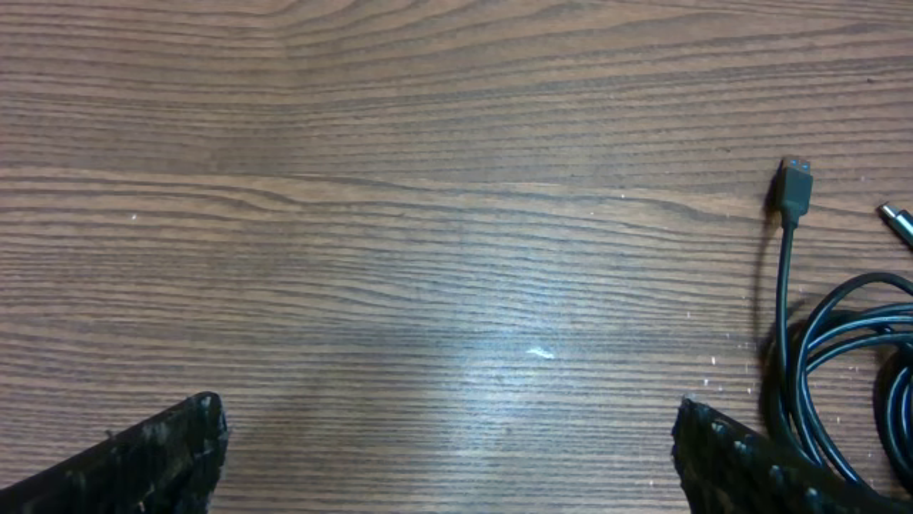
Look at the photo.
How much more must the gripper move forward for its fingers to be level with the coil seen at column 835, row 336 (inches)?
3.9

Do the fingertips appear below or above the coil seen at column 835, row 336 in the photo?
below

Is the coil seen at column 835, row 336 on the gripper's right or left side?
right

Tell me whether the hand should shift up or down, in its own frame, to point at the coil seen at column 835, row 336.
down

